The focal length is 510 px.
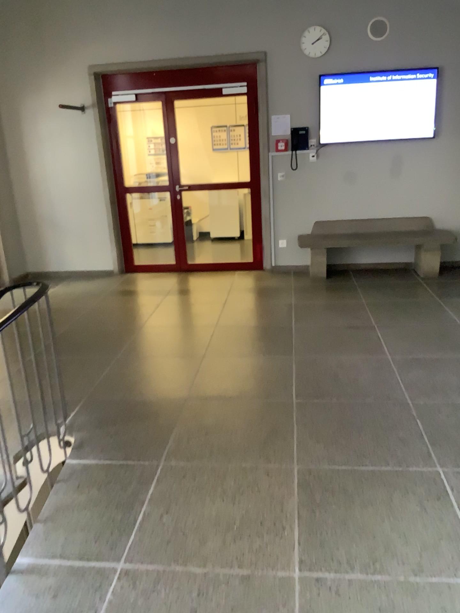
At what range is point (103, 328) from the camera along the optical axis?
15.3 feet

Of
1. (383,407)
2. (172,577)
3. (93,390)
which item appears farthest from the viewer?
(93,390)

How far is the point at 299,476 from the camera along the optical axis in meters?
2.48

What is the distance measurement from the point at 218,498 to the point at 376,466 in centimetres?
79

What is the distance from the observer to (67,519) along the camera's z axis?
2.27 m

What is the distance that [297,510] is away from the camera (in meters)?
2.26

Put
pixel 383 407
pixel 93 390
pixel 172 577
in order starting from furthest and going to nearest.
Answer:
1. pixel 93 390
2. pixel 383 407
3. pixel 172 577

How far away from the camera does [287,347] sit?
13.3ft

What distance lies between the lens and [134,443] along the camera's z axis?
112 inches

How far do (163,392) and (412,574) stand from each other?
192 cm

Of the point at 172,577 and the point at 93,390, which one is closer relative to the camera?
the point at 172,577

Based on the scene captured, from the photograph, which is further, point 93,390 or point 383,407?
point 93,390

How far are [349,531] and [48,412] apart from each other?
1520 millimetres

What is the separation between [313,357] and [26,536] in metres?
2.30

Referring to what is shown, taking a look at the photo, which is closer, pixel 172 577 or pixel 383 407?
pixel 172 577

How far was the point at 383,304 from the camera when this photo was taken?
192 inches

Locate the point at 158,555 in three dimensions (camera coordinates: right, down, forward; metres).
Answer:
(-0.28, 1.02, 2.06)

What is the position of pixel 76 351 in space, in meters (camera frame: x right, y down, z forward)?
(-1.23, 0.42, 4.14)

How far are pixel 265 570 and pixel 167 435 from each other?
1087 mm

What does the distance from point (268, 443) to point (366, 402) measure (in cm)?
74

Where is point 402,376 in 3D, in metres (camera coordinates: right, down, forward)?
(1.16, 0.51, 3.44)

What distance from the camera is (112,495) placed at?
2.41 meters

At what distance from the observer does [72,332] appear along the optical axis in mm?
4594
